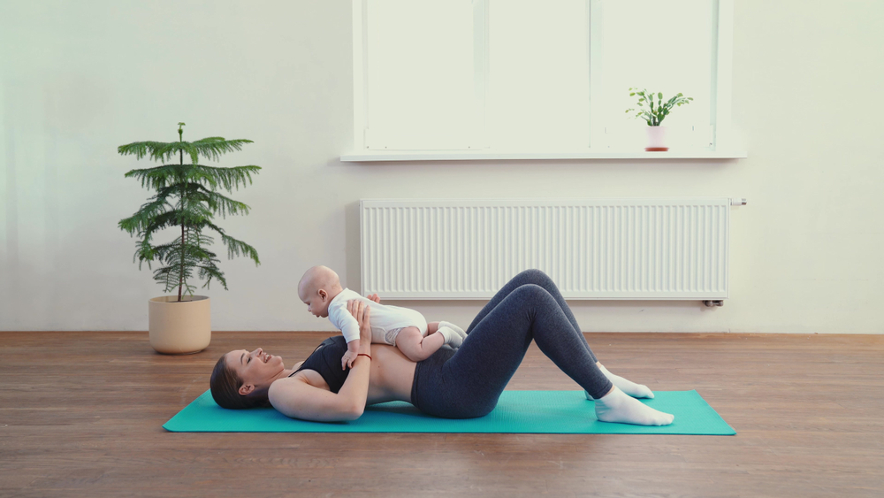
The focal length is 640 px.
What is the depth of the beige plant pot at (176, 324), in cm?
299.2
